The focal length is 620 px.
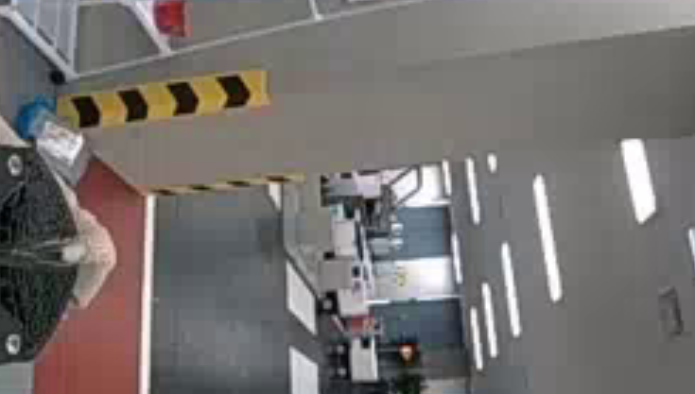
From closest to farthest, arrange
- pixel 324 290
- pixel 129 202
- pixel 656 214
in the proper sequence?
pixel 129 202 → pixel 656 214 → pixel 324 290

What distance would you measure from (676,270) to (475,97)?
2.00 meters

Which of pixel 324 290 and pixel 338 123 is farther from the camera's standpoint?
pixel 324 290

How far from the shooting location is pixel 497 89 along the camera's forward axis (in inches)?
90.00

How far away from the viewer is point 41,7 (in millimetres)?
2042

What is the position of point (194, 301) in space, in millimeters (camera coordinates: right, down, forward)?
(-926, 632, 3603)

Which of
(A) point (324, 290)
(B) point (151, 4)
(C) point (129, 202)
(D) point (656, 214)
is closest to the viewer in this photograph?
(B) point (151, 4)

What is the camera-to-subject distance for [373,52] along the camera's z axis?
2.14 m

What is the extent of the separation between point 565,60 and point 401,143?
70.9 cm

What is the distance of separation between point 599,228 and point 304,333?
372.2cm

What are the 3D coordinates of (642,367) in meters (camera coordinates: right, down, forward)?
(1.897, 1.111, 4.115)

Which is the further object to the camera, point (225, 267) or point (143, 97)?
point (225, 267)

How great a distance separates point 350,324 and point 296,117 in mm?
8836

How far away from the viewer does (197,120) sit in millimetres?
2295

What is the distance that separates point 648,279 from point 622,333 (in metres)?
0.68

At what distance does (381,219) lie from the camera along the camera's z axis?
38.233 feet

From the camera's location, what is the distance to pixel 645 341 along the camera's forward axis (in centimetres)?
405.7

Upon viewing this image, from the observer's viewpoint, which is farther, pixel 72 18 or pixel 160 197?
pixel 160 197

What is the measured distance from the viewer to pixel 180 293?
3368 mm

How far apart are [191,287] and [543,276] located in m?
4.41

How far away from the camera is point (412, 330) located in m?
13.60

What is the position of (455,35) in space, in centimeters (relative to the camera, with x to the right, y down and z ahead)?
(34.5, -52.6, 212.1)

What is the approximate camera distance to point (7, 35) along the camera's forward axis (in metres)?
1.96
